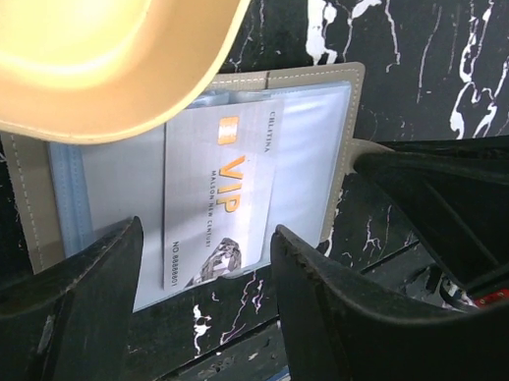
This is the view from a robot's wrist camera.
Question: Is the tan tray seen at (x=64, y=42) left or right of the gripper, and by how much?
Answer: 4.2 cm to the left

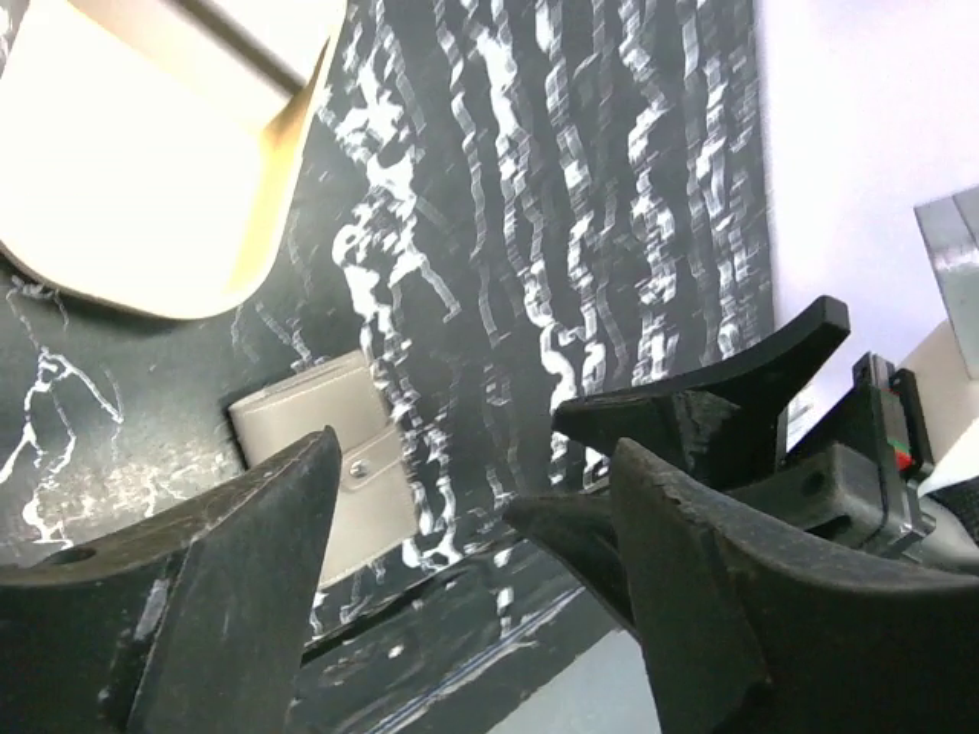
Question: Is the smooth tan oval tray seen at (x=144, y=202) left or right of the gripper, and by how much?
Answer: 14.3 cm to the left

